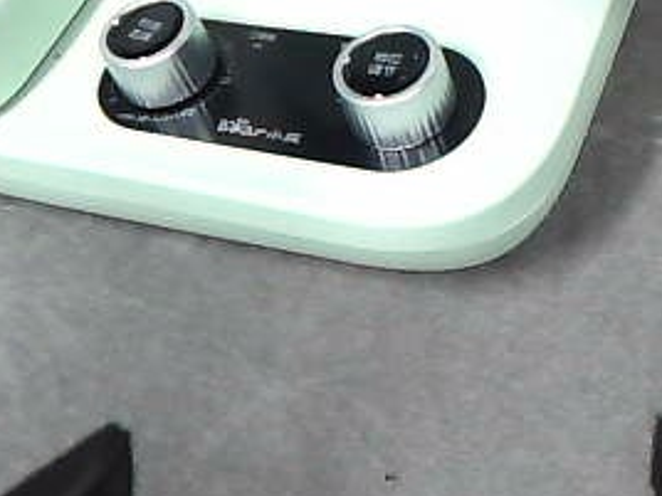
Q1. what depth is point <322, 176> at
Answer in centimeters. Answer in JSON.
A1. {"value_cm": 32.8}

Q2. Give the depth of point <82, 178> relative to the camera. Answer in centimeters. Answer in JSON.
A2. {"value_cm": 36.5}

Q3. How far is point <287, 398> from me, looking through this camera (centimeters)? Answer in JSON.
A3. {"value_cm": 35.3}

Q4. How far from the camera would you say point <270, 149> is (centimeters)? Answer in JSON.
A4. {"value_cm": 34.0}

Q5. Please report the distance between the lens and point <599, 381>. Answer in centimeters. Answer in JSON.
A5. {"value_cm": 32.5}

